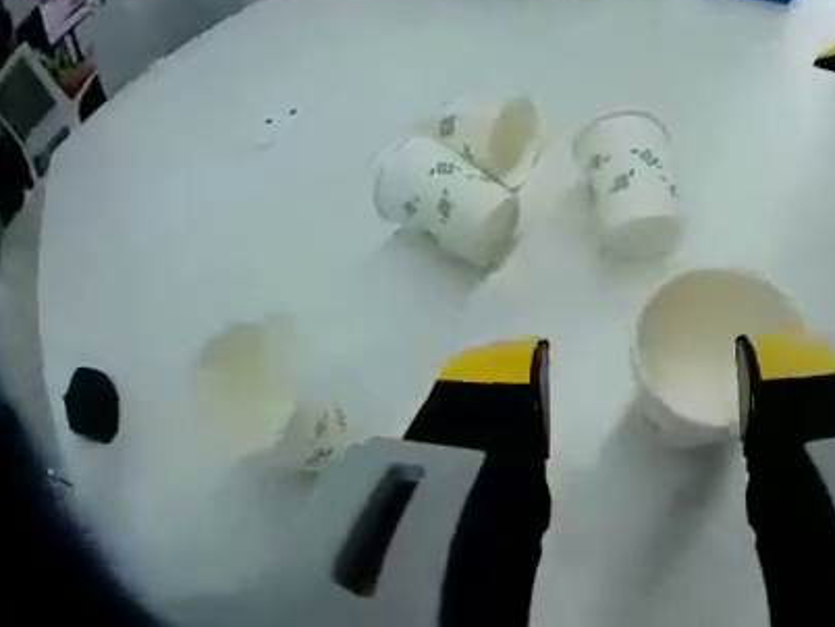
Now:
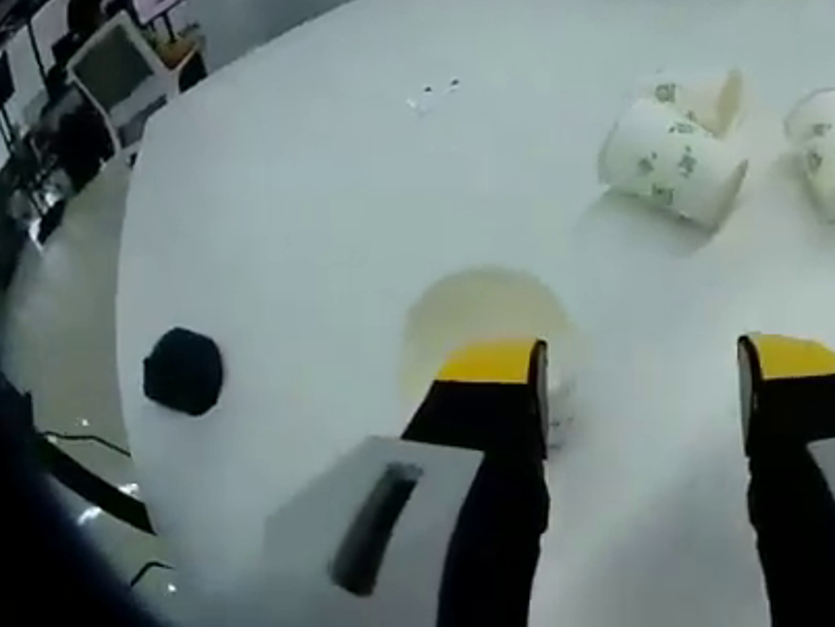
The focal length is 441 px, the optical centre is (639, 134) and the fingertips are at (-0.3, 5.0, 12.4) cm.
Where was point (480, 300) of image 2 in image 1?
[250, 352]
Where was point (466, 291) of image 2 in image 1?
[236, 345]
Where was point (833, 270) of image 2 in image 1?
[611, 311]
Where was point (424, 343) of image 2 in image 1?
[206, 395]
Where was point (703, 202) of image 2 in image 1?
[471, 242]
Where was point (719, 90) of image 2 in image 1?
[493, 123]
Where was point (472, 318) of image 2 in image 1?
[246, 371]
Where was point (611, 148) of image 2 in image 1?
[381, 191]
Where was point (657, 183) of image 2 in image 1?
[422, 226]
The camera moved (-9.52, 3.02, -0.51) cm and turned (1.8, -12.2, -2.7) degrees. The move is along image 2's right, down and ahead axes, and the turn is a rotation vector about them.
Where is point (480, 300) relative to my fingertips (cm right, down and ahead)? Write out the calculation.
Match in image 1: (250, 352)
Lens distortion: too large to triangulate
Depth ≈ 16.0 cm
Right of the camera ≈ -6.4 cm
Down from the camera ≈ 6.6 cm
From the fingertips = (right, down, depth) - fingertips = (-6.4, 6.6, 16.0) - (-0.3, 5.0, 12.4) = (-6.1, 1.6, 3.6) cm
Between the fingers? no
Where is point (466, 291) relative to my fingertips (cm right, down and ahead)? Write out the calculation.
Match in image 1: (236, 345)
Lens distortion: too large to triangulate
Depth ≈ 16.2 cm
Right of the camera ≈ -7.1 cm
Down from the camera ≈ 6.4 cm
From the fingertips = (right, down, depth) - fingertips = (-7.1, 6.4, 16.2) - (-0.3, 5.0, 12.4) = (-6.8, 1.4, 3.8) cm
Between the fingers? no
